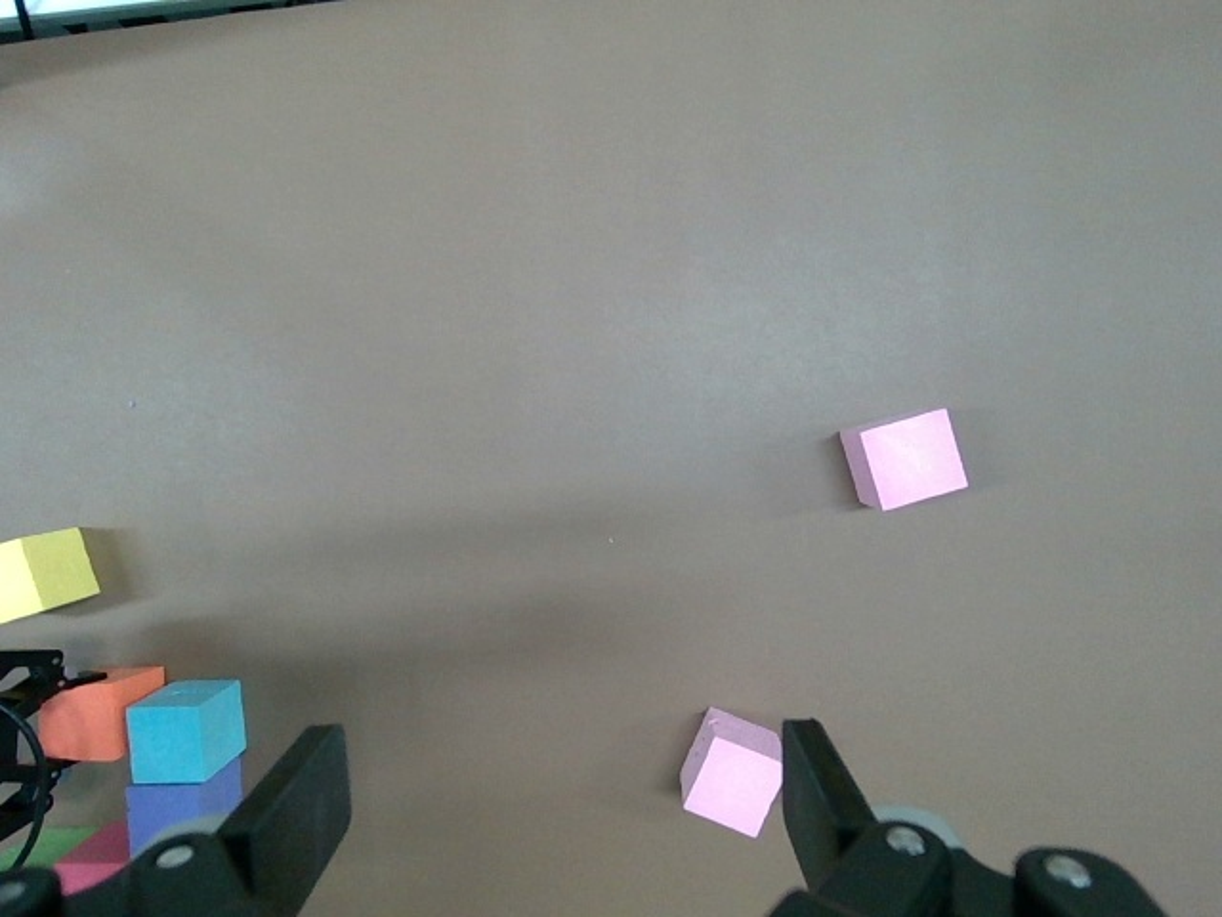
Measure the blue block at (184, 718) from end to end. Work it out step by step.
True span ~ 7.9 cm
Edge pixels: (182, 683), (190, 782)
Span in the image = sqrt((190 - 182)**2 + (782 - 683)**2) = 99 px
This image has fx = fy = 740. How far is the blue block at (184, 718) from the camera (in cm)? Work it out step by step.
Depth = focal length * true span / span in the image = 740 * 7.9 / 99 = 59.1 cm
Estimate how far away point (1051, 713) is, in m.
0.583
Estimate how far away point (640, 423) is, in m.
0.589
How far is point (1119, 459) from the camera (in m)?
0.568
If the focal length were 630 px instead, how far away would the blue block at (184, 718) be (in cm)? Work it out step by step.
Depth = focal length * true span / span in the image = 630 * 7.9 / 99 = 50.3 cm
